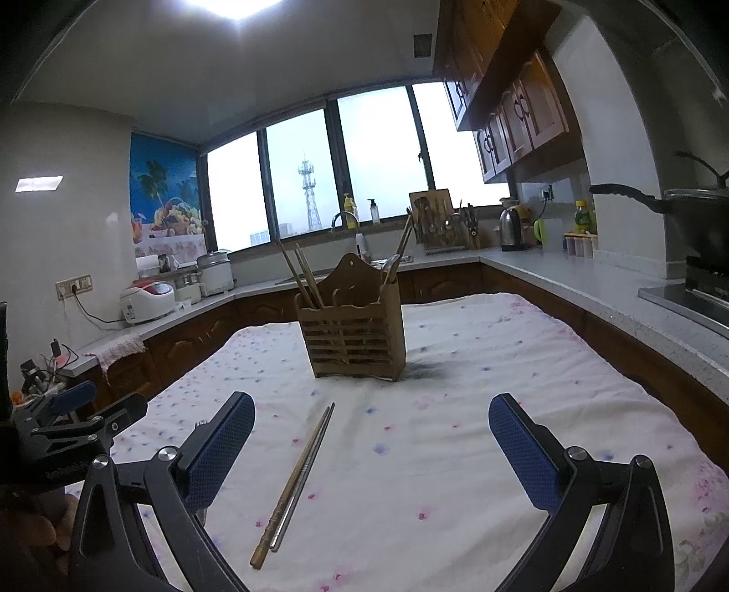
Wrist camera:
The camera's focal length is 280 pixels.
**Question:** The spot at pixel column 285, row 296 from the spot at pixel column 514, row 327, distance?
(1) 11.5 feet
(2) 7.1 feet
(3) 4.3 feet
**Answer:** 3

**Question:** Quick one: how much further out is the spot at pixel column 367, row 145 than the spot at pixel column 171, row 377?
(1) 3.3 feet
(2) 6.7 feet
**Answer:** 1

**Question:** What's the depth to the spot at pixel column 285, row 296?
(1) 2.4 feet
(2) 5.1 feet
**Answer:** 2

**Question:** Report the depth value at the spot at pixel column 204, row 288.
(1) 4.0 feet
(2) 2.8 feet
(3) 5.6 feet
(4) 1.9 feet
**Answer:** 3

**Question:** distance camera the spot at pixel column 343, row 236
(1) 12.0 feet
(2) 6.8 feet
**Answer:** 2

